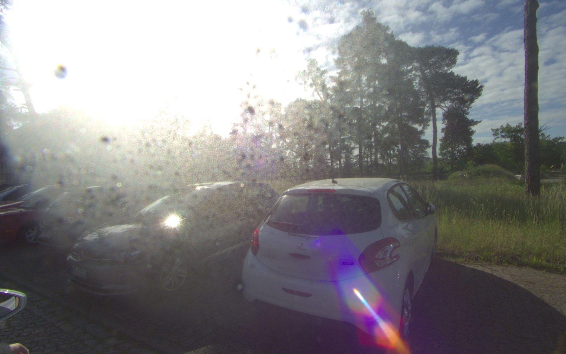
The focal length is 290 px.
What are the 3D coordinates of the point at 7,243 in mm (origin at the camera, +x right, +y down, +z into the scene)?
(-6998, 1491, 7337)

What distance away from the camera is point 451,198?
32.3 feet

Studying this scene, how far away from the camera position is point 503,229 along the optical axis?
5686 mm

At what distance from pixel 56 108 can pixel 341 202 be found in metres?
20.2

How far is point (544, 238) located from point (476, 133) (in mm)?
40243

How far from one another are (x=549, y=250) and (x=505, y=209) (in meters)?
3.83

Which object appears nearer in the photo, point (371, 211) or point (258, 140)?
point (371, 211)

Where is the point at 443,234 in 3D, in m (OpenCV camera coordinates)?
(3.32, 1.05, 6.00)

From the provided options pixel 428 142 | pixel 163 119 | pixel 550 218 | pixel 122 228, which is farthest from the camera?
pixel 428 142

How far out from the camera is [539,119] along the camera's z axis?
11547 millimetres

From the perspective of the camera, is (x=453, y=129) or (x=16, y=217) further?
(x=453, y=129)

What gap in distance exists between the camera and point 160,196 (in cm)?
532

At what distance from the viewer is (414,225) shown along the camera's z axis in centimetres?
306

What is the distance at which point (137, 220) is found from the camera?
4245 millimetres

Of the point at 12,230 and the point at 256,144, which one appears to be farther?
the point at 256,144

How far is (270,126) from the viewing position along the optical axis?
56989 mm

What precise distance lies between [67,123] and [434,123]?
137 ft

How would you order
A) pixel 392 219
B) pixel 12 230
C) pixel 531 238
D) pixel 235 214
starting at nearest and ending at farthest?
pixel 392 219 < pixel 235 214 < pixel 531 238 < pixel 12 230

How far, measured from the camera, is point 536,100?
11.5 m

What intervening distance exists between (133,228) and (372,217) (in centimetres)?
310

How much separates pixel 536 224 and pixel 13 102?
39761mm

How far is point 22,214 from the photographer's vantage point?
22.7 ft

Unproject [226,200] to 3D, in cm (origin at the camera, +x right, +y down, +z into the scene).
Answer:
(-131, 40, 665)
